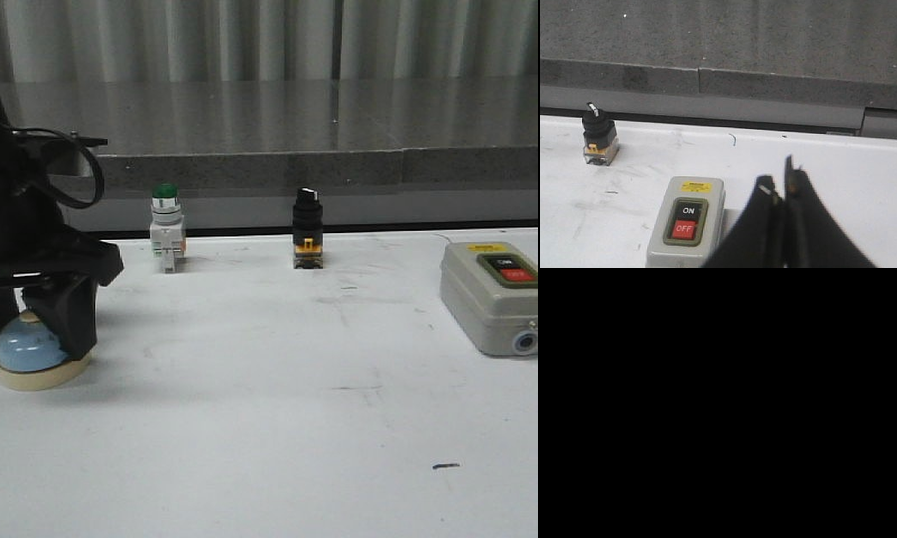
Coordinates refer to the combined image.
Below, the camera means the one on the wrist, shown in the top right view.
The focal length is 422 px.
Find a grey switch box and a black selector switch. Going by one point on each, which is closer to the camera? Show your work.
Grey switch box: pixel (685, 232), depth ≈ 37.3 cm
Black selector switch: pixel (598, 134), depth ≈ 49.1 cm
Comparison: 37.3 < 49.1
Closer: grey switch box
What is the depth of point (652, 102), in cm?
57.8
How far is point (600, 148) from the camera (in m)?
0.50
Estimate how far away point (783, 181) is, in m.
0.10
